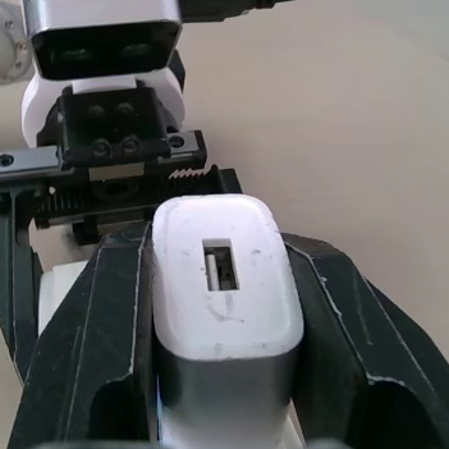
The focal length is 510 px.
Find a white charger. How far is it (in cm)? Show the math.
Position in the image: (223, 299)
Edge pixels: (158, 340), (302, 338)
Size in pixels = √((302 − 158)² + (340 − 338)²) = 144 px
Physical size ≈ 2.1 cm
Distance = focal length × physical size / size in pixels = 510 × 2.1 / 144 = 7.4 cm
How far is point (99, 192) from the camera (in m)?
0.189
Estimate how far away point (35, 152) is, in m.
0.178
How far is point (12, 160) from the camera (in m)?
0.177
